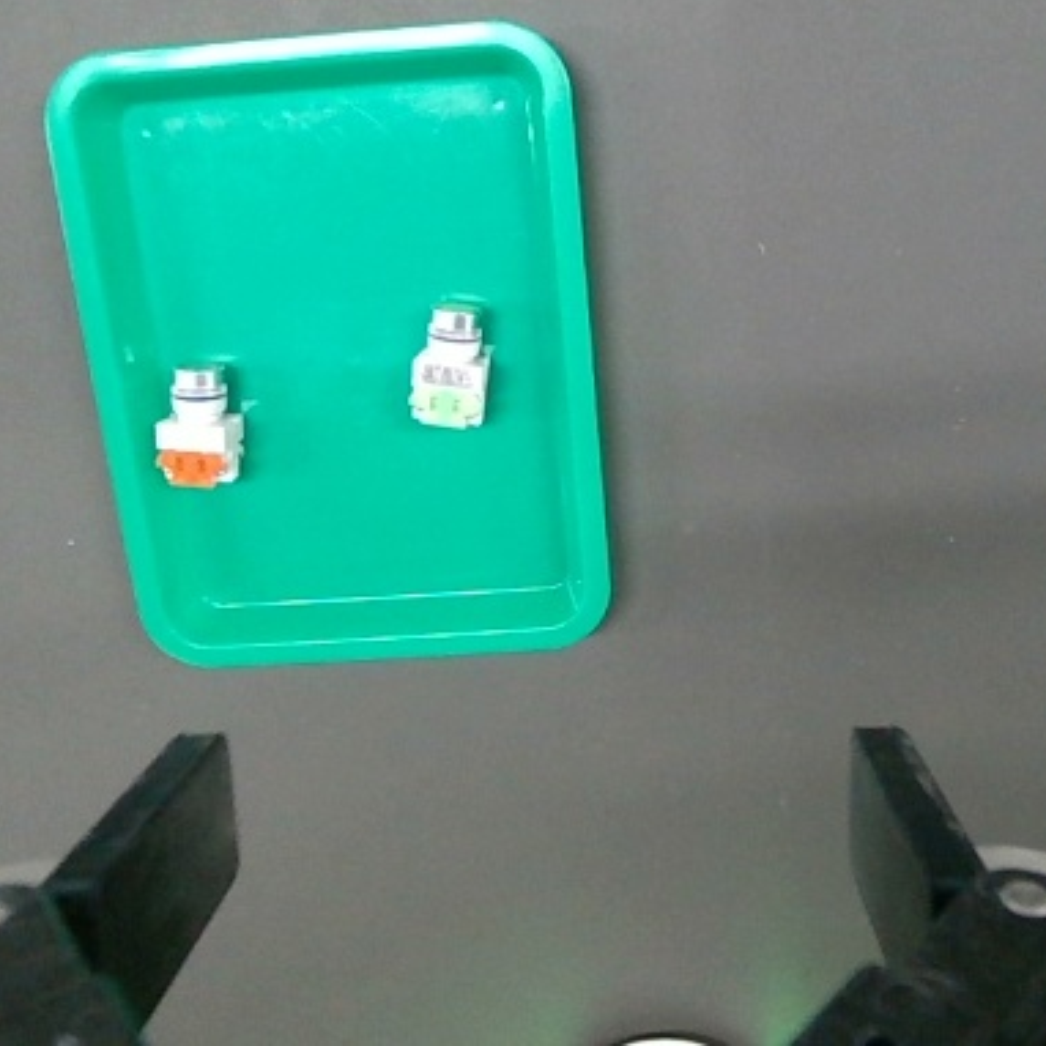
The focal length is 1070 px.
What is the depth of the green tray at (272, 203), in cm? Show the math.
Physical span ≈ 33.5 cm
Edges: (303, 39), (353, 659)
Span in the image = √((353 - 303)² + (659 - 39)²) = 622 px
Depth = focal length · physical span / span in the image = 1070 · 33.5 / 622 = 57.6 cm
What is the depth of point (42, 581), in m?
0.619
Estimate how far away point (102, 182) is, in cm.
54.7
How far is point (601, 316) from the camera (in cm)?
57.4
